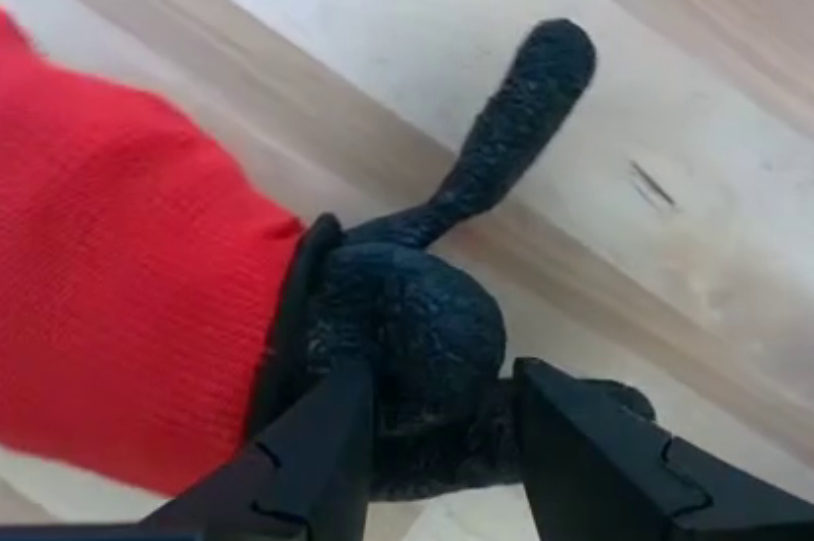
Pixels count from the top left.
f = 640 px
Relative to where the hand is now, is the red glove at (32, 255) left or right? Left.
How far is the red glove at (32, 255) displaced vertically from the end effector's aim, in the end effector frame, in millimetres? Up 23 millimetres.
Give the along-axis distance from the fingertip plane to the red glove at (32, 255). I need it in millimetres. 6 millimetres.
